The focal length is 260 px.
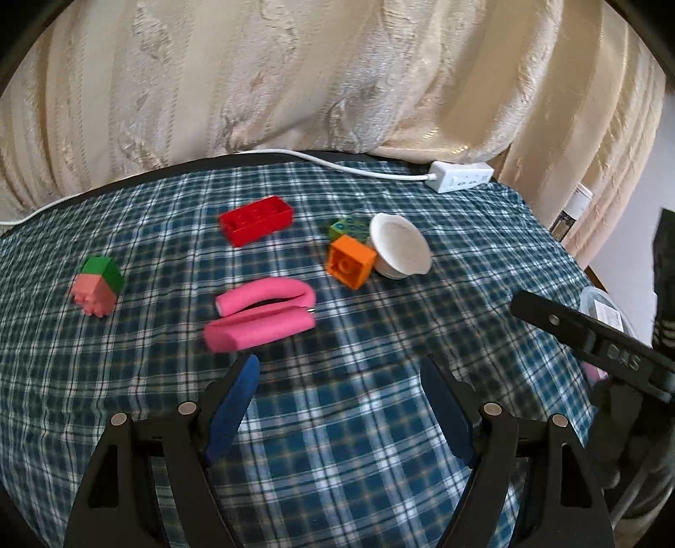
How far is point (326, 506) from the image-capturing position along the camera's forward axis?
106mm

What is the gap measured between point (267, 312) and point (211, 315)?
47mm

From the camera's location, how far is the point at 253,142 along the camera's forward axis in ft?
1.078

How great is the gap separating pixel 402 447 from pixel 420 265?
145 mm

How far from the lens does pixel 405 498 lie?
0.112 metres

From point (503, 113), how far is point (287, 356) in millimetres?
421

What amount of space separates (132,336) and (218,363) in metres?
0.077

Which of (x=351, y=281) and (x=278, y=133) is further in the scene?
(x=278, y=133)

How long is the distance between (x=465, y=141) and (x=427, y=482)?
0.426 m

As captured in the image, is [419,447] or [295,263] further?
[295,263]

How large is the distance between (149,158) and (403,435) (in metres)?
0.462

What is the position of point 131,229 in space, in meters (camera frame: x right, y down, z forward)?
(-0.228, -0.061, 0.214)

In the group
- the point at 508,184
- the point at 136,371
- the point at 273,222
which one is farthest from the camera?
the point at 508,184

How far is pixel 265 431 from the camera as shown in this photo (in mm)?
129

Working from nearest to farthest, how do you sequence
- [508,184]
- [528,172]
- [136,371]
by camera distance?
1. [136,371]
2. [528,172]
3. [508,184]

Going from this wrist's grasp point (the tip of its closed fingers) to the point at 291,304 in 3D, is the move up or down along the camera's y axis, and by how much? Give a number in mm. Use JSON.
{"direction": "up", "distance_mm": 22}

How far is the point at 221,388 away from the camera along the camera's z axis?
81 mm

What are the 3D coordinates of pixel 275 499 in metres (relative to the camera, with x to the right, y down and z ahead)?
(-0.034, 0.117, 0.104)

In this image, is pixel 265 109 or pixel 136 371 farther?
pixel 265 109

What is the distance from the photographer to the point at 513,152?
1.445 feet

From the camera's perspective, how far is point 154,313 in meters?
0.162

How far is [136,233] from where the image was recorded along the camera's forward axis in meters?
0.213

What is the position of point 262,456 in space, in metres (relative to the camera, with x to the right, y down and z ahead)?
(-0.043, 0.096, 0.119)

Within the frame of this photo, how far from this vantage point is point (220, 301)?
16.0 centimetres

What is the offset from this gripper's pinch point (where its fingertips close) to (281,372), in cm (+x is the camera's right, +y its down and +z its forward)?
(-3.6, 2.1, 2.5)

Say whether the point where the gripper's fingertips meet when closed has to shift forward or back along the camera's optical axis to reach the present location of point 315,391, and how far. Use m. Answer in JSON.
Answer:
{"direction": "forward", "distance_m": 0.021}

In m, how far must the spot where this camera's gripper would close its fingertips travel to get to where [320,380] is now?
0.038
